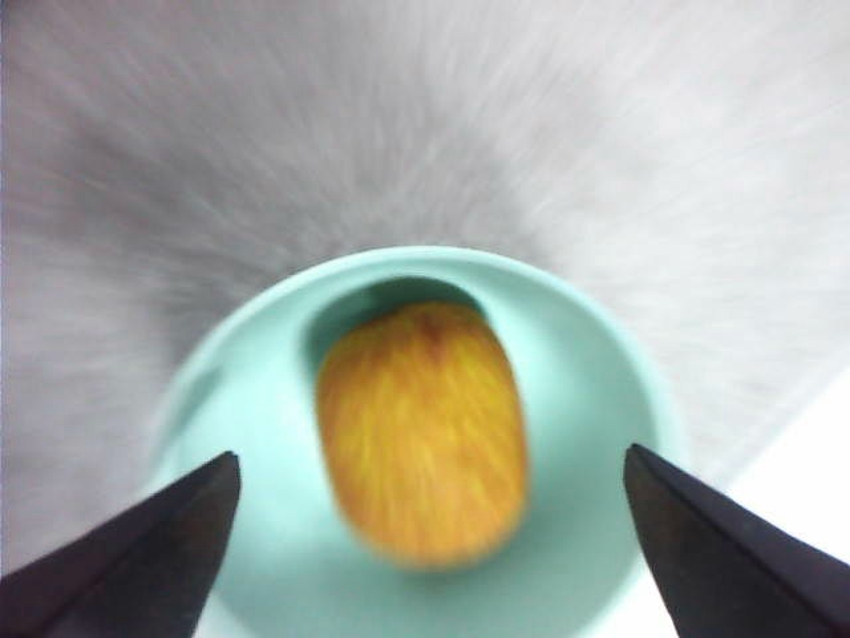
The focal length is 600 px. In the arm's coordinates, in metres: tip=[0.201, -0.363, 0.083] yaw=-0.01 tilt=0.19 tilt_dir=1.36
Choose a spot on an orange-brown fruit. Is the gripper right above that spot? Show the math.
Orange-brown fruit: at (424, 432)
Spot straight below the gripper: (436, 431)
Error right in the image ≈ -0.002 m
Error up in the image ≈ 0.000 m
Image right, in the arm's axes = (cos(yaw), sin(yaw)) = (cos(-0.01), sin(-0.01)) = (1.000, -0.010)
Image up, in the arm's axes = (-sin(yaw), cos(yaw)) = (0.010, 1.000)
Move = error right × image right + error up × image up = -0.002 × (1.000, -0.010) + 0.000 × (0.010, 1.000) = (-0.002, 0.000) m
Goal = tip + move = (0.201, -0.363) + (-0.002, 0.000) = (0.199, -0.363) m
Distance to move = √((-0.002)² + 0.000²) = 0.002 m
Lined up (within 0.02 m)? 0.002 < 0.02, so yes
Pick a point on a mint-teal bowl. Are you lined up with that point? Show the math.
Mint-teal bowl: at (585, 511)
Spot straight below the gripper: (436, 431)
Error right in the image ≈ 0.050 m
Error up in the image ≈ -0.044 m
Image right, in the arm's axes = (cos(yaw), sin(yaw)) = (cos(-0.01), sin(-0.01)) = (1.000, -0.010)
Image up, in the arm's axes = (-sin(yaw), cos(yaw)) = (0.010, 1.000)
Move = error right × image right + error up × image up = 0.050 × (1.000, -0.010) + (-0.044) × (0.010, 1.000) = (0.050, -0.044) m
Goal = tip + move = (0.201, -0.363) + (0.050, -0.044) = (0.251, -0.407) m
Distance to move = √(0.050² + (-0.044)²) = 0.067 m
Lined up (within 0.02 m)? 0.067 ≥ 0.02, so no
